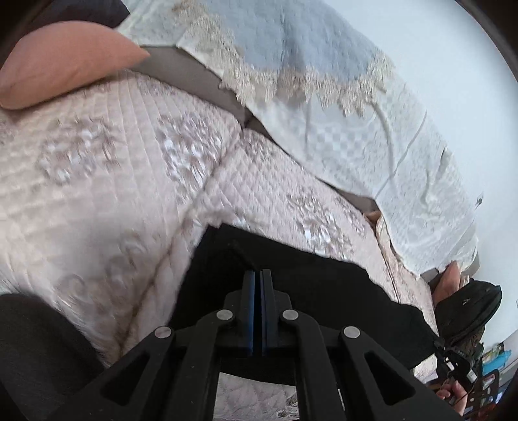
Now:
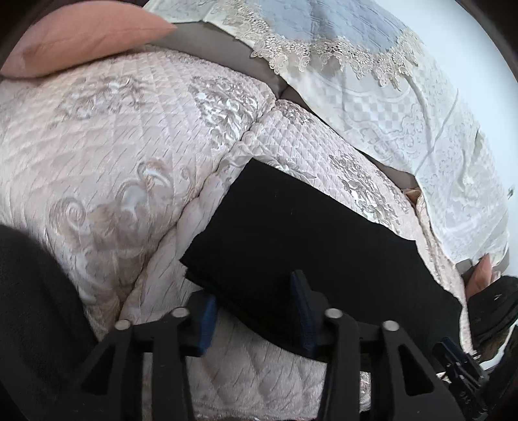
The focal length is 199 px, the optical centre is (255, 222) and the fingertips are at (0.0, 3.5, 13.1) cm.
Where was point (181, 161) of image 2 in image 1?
[152, 227]
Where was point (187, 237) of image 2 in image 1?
[164, 294]
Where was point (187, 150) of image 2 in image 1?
[156, 214]
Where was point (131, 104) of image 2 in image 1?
[104, 163]
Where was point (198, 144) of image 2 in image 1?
[165, 204]
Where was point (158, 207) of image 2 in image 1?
[138, 271]
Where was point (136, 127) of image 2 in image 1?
[111, 194]
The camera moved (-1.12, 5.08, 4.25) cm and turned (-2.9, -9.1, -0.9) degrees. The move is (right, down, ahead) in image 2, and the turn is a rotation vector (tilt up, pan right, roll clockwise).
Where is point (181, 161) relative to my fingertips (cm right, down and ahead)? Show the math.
Same point in image 1: (152, 227)
Lens distortion: too large to triangulate
Depth ≈ 17.6 cm
Right of the camera ≈ -7.1 cm
Down from the camera ≈ -5.9 cm
From the fingertips = (right, down, depth) - fingertips = (-7.1, -5.9, 17.6) - (0.0, 3.5, 13.1) = (-7.1, -9.4, 4.5) cm
Would closing now pinch that exact spot? no
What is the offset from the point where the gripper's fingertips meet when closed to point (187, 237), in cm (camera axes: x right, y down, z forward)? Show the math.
Same point in image 1: (164, 294)
Lens distortion: too large to triangulate
Depth ≈ 14.3 cm
Right of the camera ≈ -5.1 cm
Down from the camera ≈ 1.1 cm
From the fingertips = (right, down, depth) - fingertips = (-5.1, 1.1, 14.3) - (0.0, 3.5, 13.1) = (-5.1, -2.4, 1.2) cm
Would closing now pinch that exact spot? no
